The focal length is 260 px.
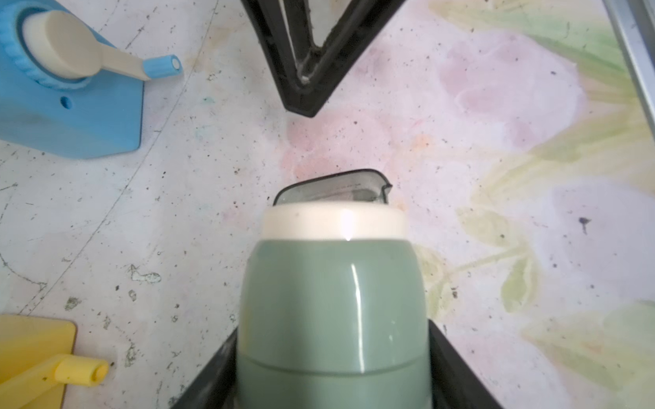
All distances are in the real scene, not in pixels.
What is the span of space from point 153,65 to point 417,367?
0.196 meters

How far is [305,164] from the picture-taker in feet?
0.518

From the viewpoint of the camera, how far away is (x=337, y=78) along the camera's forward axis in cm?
9.9

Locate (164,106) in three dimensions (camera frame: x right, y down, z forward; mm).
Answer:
(-110, -63, 179)

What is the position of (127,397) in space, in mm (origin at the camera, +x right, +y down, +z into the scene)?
(-111, 100, 157)

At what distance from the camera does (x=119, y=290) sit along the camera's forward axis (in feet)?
0.545

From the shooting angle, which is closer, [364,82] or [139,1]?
[364,82]

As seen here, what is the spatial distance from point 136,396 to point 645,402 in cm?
25.1

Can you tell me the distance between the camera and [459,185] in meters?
0.143

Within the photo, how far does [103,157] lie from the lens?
181 millimetres

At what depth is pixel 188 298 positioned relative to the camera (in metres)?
0.159

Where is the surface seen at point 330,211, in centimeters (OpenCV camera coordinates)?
(0.1, 0.1, 7.1)

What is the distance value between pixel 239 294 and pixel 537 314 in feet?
0.508

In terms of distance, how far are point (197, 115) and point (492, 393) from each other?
0.722 feet

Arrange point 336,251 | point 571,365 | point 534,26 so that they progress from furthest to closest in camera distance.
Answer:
point 534,26, point 571,365, point 336,251

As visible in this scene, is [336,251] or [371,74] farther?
[371,74]

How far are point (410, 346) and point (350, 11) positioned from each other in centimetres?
9.3

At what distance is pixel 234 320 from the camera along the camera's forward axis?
0.153 metres

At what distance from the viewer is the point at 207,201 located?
16.5cm

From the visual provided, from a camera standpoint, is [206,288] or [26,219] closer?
[206,288]

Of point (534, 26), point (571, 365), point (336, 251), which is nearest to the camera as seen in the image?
point (336, 251)

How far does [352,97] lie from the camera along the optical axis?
15.9 cm

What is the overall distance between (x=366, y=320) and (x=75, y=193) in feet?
0.698
